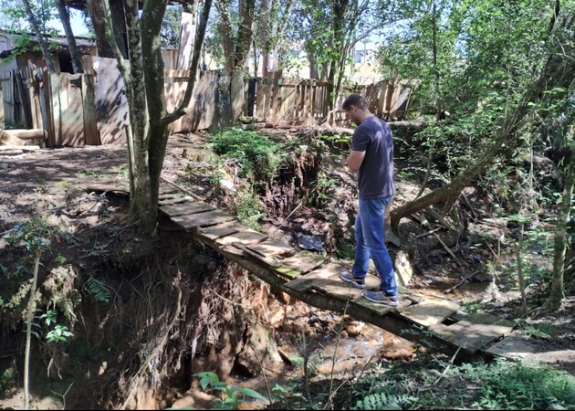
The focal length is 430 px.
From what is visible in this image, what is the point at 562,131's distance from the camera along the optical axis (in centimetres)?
520

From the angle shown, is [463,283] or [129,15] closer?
[129,15]

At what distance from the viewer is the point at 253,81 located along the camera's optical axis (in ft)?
32.2

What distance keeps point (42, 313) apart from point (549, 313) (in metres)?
5.20

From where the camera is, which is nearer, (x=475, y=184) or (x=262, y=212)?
(x=262, y=212)

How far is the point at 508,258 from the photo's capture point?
837cm

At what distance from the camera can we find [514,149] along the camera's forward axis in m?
6.27

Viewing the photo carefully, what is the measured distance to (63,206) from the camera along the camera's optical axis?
16.5 ft

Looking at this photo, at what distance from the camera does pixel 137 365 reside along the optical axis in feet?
14.9

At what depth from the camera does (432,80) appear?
25.5ft

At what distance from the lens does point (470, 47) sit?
7285 mm

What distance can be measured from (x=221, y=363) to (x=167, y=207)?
6.56ft

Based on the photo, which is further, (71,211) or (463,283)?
(463,283)

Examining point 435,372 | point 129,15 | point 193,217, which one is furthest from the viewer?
point 193,217

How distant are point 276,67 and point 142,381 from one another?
14.1 m

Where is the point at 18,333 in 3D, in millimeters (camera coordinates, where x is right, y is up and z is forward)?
(-2665, -1271, 4309)

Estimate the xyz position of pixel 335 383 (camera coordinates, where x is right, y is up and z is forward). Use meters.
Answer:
(0.37, -1.38, 3.39)

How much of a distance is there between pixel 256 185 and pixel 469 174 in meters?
3.34

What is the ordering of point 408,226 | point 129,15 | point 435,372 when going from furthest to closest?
1. point 408,226
2. point 129,15
3. point 435,372

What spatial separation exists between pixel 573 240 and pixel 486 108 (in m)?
2.70

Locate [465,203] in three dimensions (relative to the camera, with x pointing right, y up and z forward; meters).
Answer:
(4.08, 0.05, 9.95)

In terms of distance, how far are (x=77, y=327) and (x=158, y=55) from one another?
2.86 meters

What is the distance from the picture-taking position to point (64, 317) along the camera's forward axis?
4414mm
